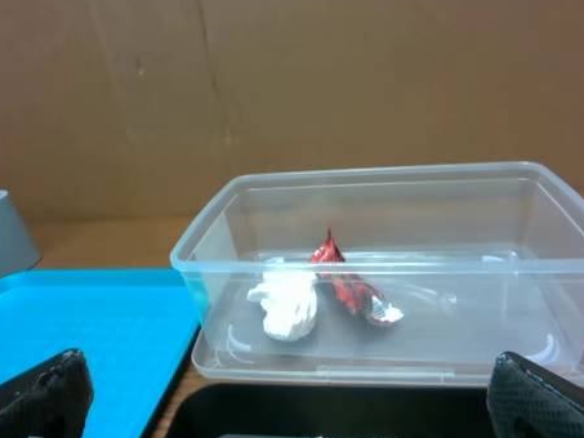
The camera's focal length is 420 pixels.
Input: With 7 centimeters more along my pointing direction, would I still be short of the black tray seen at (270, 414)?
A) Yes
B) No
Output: A
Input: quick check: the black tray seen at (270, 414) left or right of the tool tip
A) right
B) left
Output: B
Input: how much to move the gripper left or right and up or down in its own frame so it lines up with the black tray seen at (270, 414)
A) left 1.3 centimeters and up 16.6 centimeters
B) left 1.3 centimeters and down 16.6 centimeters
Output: B
